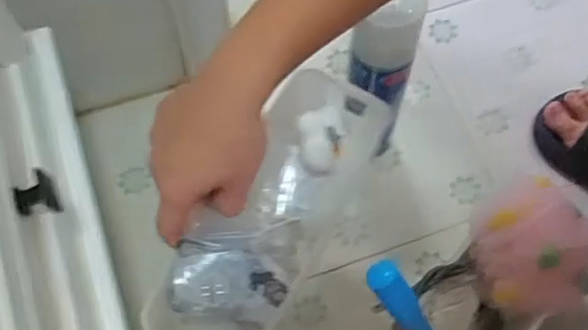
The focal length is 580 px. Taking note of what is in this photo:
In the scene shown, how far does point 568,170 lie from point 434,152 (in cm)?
15.9

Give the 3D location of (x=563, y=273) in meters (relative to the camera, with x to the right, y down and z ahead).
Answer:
(0.238, 0.096, 0.501)

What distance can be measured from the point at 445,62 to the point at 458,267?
1.078 ft

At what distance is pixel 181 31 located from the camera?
651 millimetres

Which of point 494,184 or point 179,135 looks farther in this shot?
point 494,184

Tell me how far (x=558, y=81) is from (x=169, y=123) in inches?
21.93

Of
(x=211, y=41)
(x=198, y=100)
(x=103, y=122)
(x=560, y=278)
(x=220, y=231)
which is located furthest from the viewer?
(x=103, y=122)

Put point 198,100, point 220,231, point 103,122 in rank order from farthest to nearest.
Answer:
1. point 103,122
2. point 220,231
3. point 198,100

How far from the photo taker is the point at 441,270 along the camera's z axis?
53.9 cm

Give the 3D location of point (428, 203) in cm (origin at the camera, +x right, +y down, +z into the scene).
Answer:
(16.1, 4.7, 69.2)

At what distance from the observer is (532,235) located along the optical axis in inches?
20.35

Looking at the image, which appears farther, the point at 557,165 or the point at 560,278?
the point at 557,165

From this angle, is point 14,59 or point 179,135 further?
point 14,59

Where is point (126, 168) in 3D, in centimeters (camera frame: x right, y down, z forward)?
(-20.5, 0.7, 72.2)

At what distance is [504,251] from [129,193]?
431 millimetres

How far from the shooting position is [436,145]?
724 millimetres

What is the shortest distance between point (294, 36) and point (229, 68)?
4.6 centimetres

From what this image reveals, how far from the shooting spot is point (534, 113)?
72.8 centimetres

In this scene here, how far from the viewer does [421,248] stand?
666 millimetres

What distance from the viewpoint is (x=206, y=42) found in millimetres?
669

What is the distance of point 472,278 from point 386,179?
0.20 meters

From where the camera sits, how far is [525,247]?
1.677ft

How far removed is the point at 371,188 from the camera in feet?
2.29
